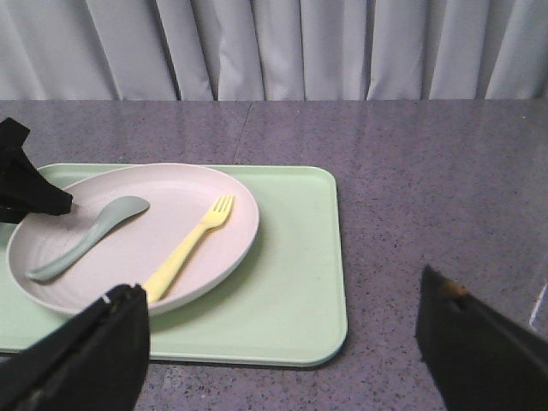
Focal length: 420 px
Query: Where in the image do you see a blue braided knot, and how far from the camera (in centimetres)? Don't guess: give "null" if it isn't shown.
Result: null
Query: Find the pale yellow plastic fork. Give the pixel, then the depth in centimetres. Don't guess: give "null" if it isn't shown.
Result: (189,247), 40.8cm
